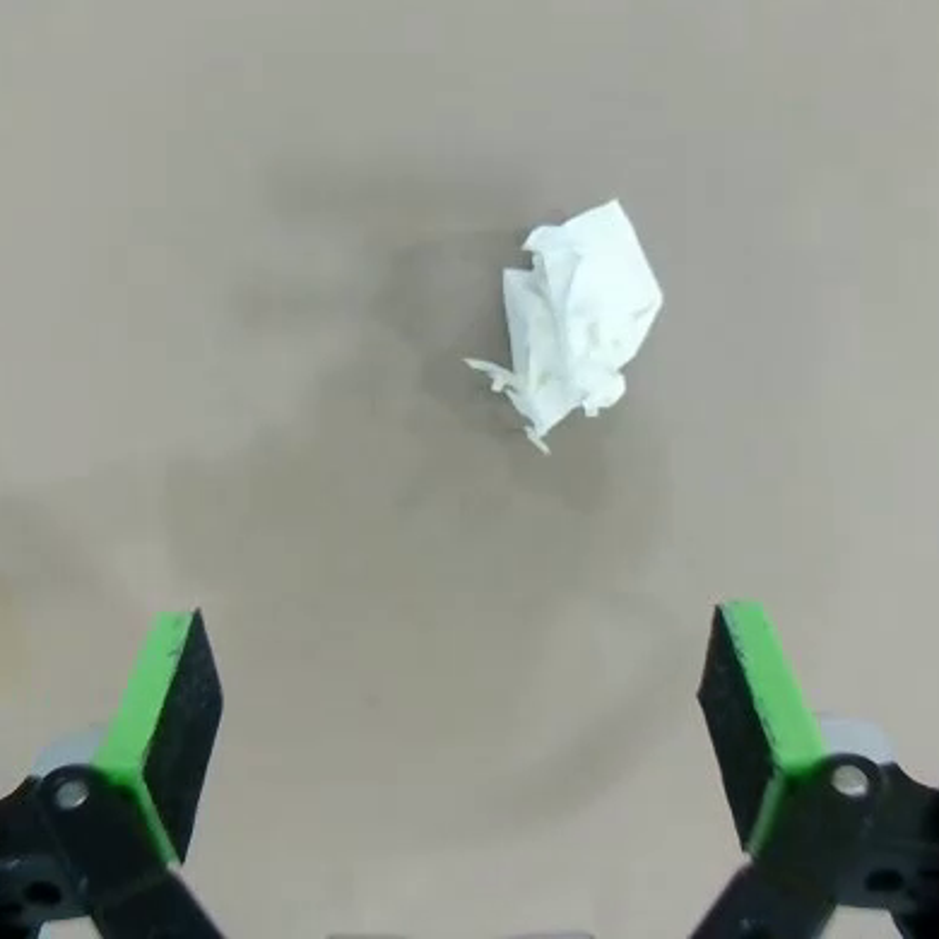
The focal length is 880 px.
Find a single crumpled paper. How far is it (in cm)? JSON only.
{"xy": [571, 326], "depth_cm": 23.2}
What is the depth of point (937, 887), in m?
0.083
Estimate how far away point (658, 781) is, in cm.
28.5
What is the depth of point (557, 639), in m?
0.277
